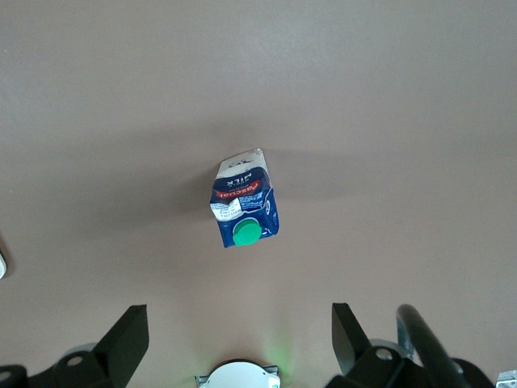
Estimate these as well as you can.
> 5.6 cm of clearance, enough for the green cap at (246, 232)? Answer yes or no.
Yes.
